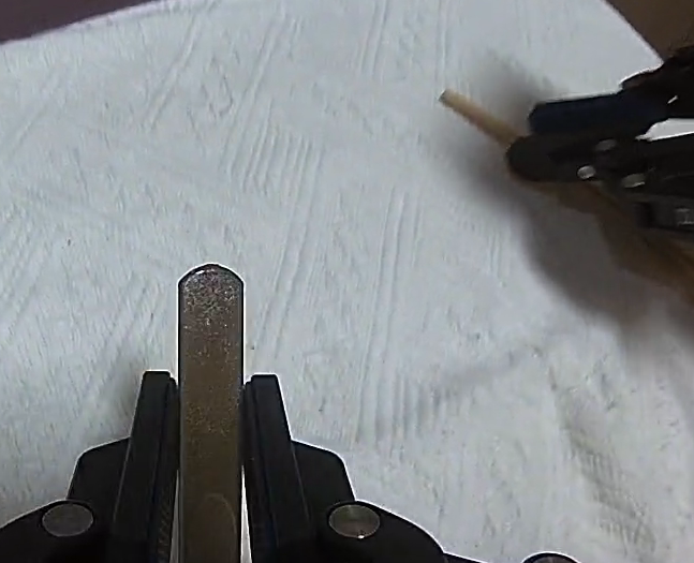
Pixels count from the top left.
(1) Please report the distance between the lens and pixel (540,48). Measure in centimetres. Tell me briefly.
Solution: It's roughly 33 centimeters from the lens.
(2) what is distance of pixel (441,265) to the camera
Measure in centimetres. Tell me briefly.
Solution: Maybe 24 centimeters.
(3) depth of pixel (16,406)
Measure in centimetres. Tell me briefly.
Solution: That's 17 centimeters.
(4) does the camera sit more than 10 centimeters from pixel (404,159)
True or false?
Solution: true
(5) Compute the depth of pixel (384,9) in camera coordinates. Measure in centimetres. Tell me briefly.
Solution: Depth: 31 centimeters.
(6) Check whether the distance from the camera to pixel (77,234) exceeds 10 centimeters. True or false?
Solution: true
